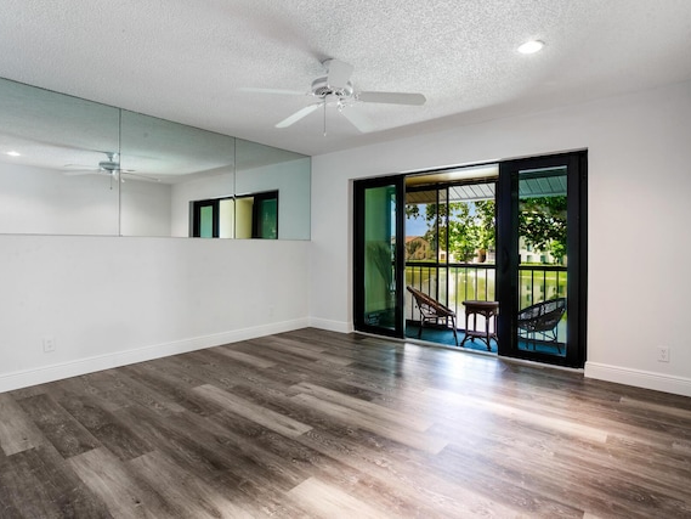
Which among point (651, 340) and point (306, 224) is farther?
point (306, 224)

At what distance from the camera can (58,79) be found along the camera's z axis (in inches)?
126

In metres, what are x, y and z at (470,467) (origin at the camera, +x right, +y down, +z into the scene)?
(0.67, 1.11, 2.11)

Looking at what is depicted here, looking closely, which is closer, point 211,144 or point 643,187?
point 643,187

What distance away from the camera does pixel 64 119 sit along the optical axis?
3.53 metres

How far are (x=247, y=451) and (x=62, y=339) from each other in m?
2.36

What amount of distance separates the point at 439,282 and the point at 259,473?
4.77m

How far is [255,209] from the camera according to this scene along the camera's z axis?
16.9ft

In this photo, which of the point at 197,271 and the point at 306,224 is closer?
the point at 197,271

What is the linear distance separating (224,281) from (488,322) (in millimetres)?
3338

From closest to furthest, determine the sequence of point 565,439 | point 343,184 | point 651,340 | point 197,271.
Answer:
point 565,439 → point 651,340 → point 197,271 → point 343,184

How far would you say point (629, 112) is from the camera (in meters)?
3.28

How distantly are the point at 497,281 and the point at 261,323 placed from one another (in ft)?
9.80

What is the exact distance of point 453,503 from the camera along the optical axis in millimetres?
1810

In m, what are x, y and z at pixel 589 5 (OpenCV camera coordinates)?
(1.32, -1.38, 2.12)

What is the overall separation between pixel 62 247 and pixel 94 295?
514 millimetres

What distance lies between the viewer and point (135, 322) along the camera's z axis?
4082 mm

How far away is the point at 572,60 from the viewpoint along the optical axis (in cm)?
272

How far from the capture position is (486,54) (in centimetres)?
267

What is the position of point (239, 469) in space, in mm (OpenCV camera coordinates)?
(-557, 1111, 2116)

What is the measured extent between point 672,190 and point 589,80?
1093 mm

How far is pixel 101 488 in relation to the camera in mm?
1960

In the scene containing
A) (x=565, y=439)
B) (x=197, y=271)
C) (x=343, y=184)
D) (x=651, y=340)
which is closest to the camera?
(x=565, y=439)
